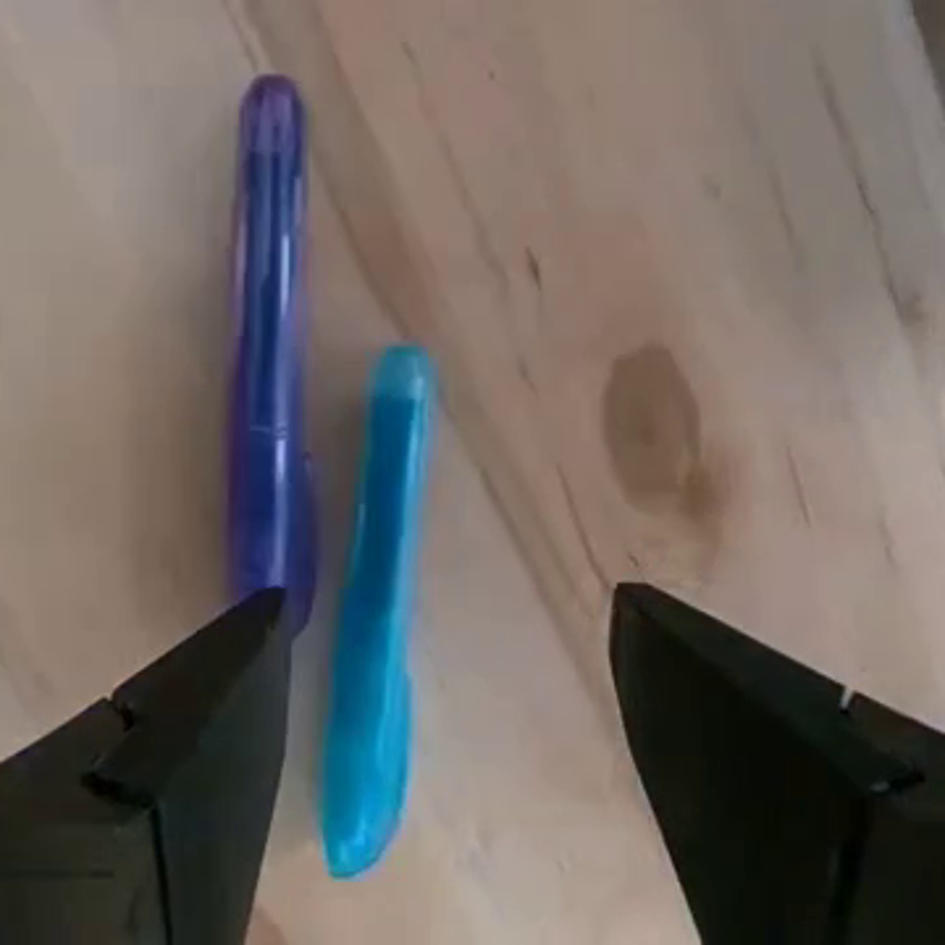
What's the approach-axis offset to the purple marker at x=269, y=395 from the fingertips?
29 millimetres
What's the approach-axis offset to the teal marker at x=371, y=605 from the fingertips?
26 millimetres
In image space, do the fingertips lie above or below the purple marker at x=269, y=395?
below
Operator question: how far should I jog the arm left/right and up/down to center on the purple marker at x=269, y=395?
27 millimetres to the left, 21 millimetres up
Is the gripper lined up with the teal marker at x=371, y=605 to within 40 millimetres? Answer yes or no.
yes
